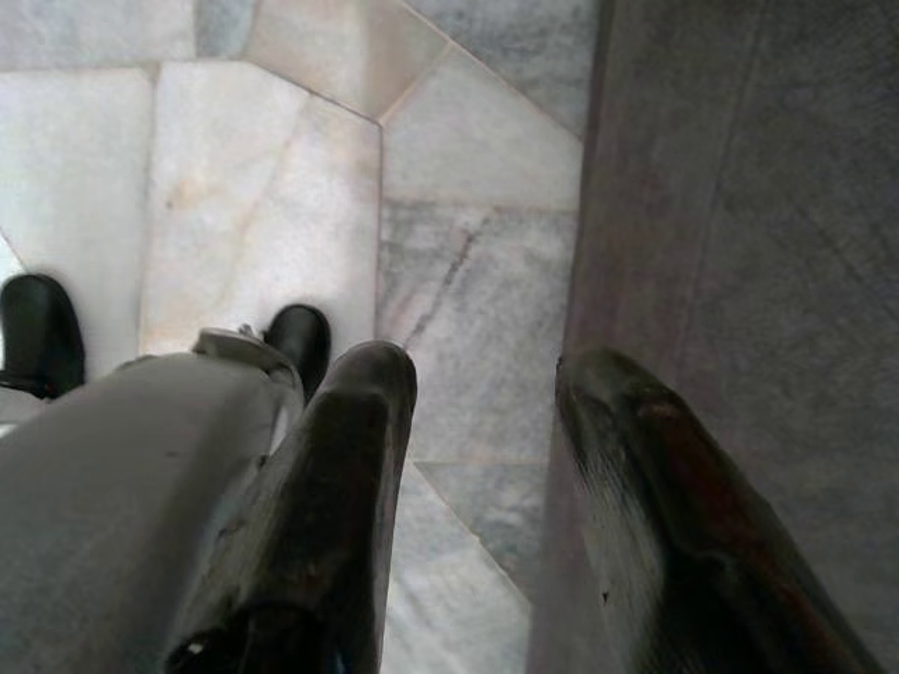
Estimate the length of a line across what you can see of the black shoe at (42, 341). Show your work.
Actual span ≈ 12.6 cm
Opposite edges: (42, 275), (42, 398)
Span in the image = 398 - 275 = 123 px
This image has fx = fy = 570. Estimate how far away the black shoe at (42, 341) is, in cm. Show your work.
Depth = focal length * actual span / span in the image = 570 * 12.6 / 123 = 58.4 cm
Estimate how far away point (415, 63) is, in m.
0.603
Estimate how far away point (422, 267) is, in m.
0.630
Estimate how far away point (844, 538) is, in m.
0.216
